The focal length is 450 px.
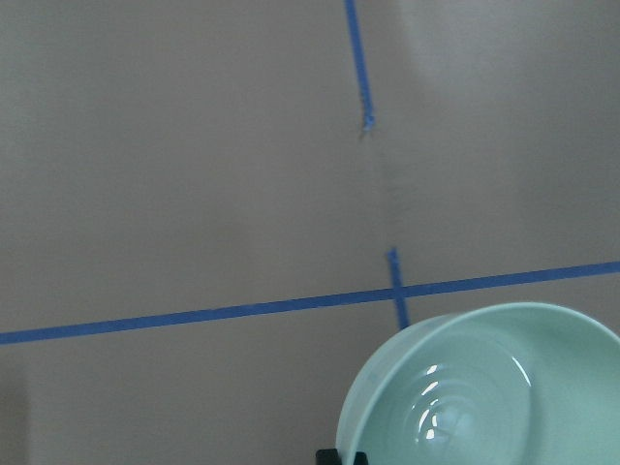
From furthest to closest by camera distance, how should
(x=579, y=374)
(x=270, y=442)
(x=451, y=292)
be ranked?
(x=451, y=292) > (x=270, y=442) > (x=579, y=374)

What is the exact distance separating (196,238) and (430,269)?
21.2 centimetres

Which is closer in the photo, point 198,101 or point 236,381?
point 236,381

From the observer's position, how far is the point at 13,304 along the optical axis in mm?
390

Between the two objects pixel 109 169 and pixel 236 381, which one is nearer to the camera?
pixel 236 381

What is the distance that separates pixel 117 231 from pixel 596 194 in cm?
44.2

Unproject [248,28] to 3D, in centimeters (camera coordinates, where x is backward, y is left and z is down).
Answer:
(-43.5, 6.0, -20.0)

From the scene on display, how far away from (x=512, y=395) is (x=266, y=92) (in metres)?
0.330

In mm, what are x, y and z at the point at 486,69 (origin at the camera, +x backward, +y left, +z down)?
(-436, -171, -161)

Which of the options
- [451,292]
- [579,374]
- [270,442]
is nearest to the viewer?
[579,374]

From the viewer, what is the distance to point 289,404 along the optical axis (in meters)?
0.384

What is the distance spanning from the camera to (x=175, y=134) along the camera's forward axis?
16.42 inches

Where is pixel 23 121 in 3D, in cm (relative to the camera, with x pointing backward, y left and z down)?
(-41.5, 26.5, -10.5)

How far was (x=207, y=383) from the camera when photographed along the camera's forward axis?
38.5 cm

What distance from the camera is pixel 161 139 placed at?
1.364 feet

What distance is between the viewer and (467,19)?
0.443 meters

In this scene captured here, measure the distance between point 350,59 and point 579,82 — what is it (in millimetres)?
225

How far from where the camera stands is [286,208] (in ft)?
1.344

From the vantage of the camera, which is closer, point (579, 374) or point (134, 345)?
point (579, 374)

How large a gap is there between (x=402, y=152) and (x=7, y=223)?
14.29 inches

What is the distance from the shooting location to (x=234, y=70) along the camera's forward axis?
1.405 feet

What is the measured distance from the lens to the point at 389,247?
407mm

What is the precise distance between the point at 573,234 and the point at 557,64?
0.553 ft
